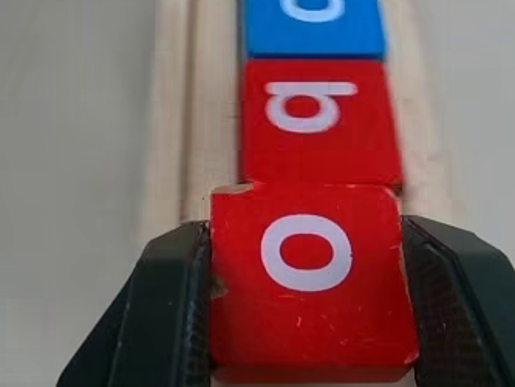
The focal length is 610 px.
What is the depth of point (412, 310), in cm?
8.9
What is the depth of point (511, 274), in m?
0.076
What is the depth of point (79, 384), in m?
0.064
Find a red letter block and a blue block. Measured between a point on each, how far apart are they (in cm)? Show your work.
Red letter block: at (310, 297), depth: about 8.9 cm
Blue block: at (310, 8), depth: about 13.7 cm
Offset across the image: about 5.5 cm
Depth offset = 13.7 - 8.9 = 4.8 cm
Total distance = sqrt(offset across the image^2 + depth offset^2) = sqrt(5.5^2 + 4.8^2) = 7.3 cm
